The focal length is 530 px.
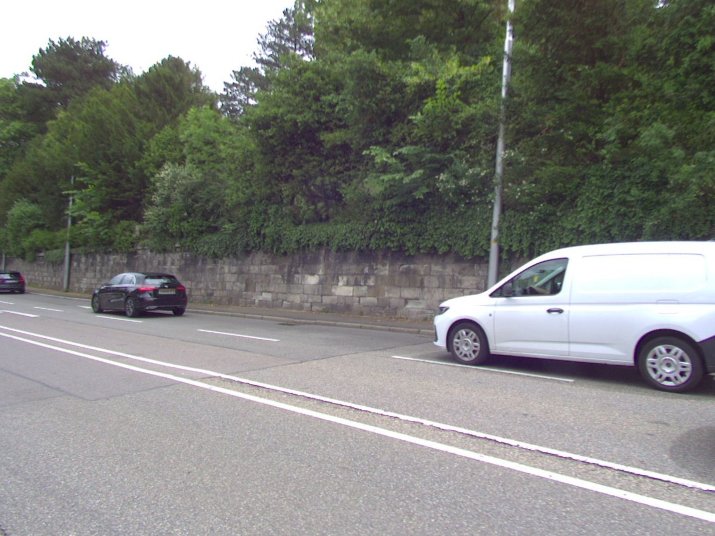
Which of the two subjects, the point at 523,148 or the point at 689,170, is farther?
the point at 523,148

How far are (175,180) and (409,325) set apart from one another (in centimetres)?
1279

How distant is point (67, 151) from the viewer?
99.4ft

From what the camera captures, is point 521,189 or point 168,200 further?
point 168,200

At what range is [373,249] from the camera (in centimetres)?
1490

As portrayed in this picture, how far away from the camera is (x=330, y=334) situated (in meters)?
14.2

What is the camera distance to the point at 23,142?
56732 mm

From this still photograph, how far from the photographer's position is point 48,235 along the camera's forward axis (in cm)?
4148

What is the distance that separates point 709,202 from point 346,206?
34.7 ft

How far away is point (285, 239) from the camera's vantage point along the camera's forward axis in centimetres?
1756

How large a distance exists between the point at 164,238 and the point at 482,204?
15.7 m

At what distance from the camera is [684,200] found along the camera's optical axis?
9748 millimetres

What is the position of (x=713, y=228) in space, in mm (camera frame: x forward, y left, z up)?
(9639, -6500, 699)

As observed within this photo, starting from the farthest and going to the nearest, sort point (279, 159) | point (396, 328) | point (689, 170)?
1. point (279, 159)
2. point (396, 328)
3. point (689, 170)

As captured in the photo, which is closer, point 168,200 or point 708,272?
point 708,272

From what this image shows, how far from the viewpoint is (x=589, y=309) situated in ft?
22.6

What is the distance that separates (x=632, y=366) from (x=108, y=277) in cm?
2691

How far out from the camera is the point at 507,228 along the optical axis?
1228cm

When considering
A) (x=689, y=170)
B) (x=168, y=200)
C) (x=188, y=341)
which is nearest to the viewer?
(x=689, y=170)

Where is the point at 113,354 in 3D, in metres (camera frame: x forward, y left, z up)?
(10.88, 4.98, -1.71)

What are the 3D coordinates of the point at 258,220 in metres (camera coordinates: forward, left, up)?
(18.47, 3.44, 1.60)

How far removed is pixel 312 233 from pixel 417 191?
4446 millimetres

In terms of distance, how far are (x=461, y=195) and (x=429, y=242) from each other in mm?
1545
